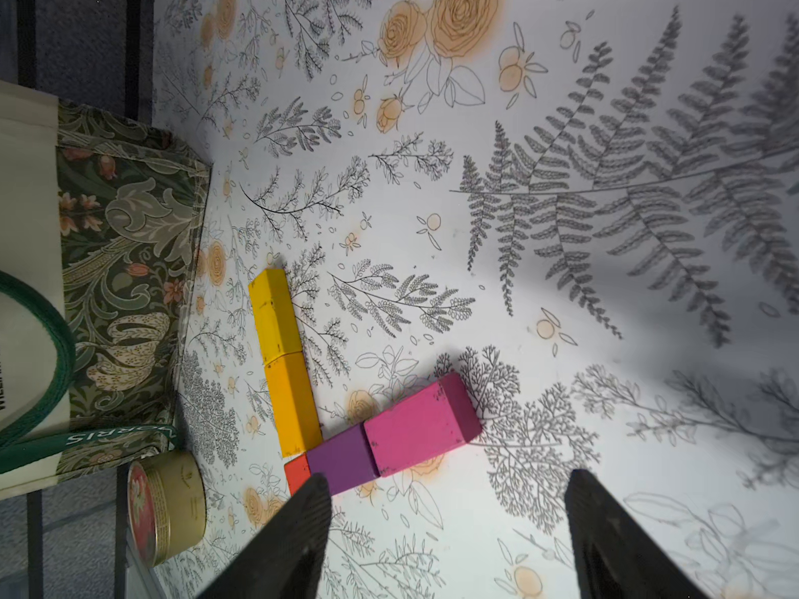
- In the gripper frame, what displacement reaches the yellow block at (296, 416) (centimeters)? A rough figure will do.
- It's 10 centimeters left, 8 centimeters down and 10 centimeters forward.
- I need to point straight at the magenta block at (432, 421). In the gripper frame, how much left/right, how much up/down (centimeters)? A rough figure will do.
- Left 1 centimeter, down 3 centimeters.
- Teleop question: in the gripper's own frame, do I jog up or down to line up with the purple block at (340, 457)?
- To aim directly at the purple block at (340, 457), the end effector must shift, in its own frame, down.
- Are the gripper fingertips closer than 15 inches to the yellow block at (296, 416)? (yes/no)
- Yes.
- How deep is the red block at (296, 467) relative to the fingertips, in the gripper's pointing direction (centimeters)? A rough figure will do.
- About 9 centimeters.
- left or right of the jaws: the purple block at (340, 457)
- Left.
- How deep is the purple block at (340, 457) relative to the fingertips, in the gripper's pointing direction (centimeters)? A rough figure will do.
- About 8 centimeters.
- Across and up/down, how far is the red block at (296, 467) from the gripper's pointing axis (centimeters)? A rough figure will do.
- To line the gripper up with the red block at (296, 467) in its own frame, it should move 10 centimeters left and 11 centimeters down.
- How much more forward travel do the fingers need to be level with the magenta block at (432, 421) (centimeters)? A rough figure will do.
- About 5 centimeters.
